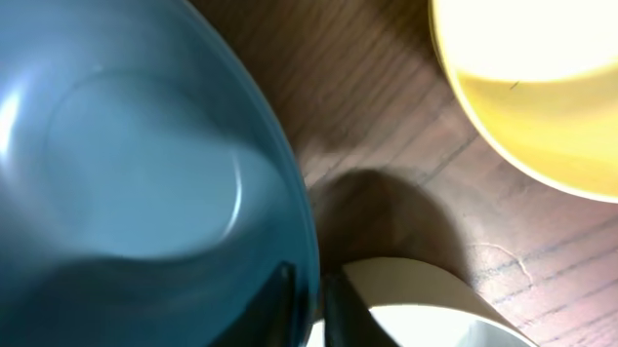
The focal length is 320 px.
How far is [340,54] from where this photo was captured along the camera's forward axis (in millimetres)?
121

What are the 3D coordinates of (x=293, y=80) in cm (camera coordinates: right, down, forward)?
(-0.6, -3.7, 12.5)

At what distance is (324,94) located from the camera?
126 millimetres

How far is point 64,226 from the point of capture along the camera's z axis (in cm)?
14.5

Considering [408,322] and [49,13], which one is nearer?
[49,13]

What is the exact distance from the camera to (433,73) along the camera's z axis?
121 mm

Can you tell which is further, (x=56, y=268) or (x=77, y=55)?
(x=56, y=268)

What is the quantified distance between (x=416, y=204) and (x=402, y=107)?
0.140 ft

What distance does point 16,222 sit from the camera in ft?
0.45

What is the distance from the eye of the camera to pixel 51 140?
0.440ft

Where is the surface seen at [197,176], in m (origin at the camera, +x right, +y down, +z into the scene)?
(-0.048, 0.001, 0.136)

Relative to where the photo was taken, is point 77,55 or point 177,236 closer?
point 77,55

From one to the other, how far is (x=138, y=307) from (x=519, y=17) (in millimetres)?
200

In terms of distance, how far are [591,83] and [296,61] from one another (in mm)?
110

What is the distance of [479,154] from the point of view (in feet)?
0.42

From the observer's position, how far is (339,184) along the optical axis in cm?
13.8

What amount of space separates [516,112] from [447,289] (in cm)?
7.1

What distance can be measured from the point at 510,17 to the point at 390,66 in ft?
0.15

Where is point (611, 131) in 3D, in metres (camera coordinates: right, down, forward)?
(0.104, -0.015, 0.109)

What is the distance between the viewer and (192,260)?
14.9 centimetres
